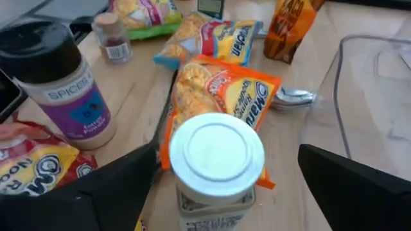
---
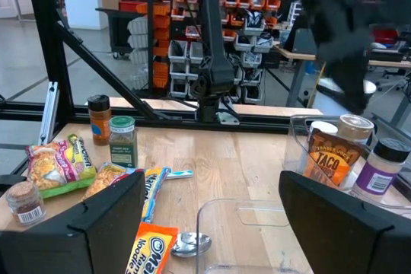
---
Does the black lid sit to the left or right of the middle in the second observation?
Right
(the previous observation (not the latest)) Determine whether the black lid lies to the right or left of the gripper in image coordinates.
Left
